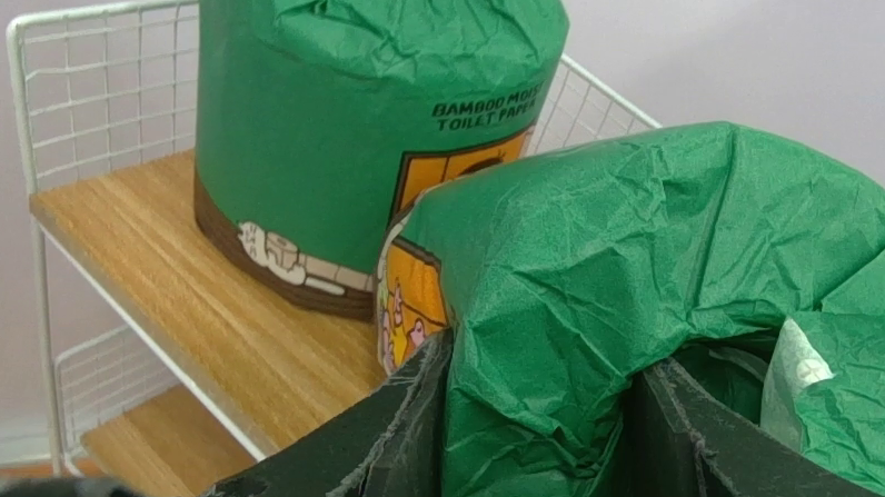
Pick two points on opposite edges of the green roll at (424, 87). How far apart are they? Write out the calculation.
Actual size ≈ 11.1 cm
Edges: (198, 82), (547, 90)
Size in pixels = √((547 - 198)² + (90 - 82)²) = 349 px
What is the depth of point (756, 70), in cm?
59.8
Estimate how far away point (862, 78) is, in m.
0.650
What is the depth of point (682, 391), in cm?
11.0
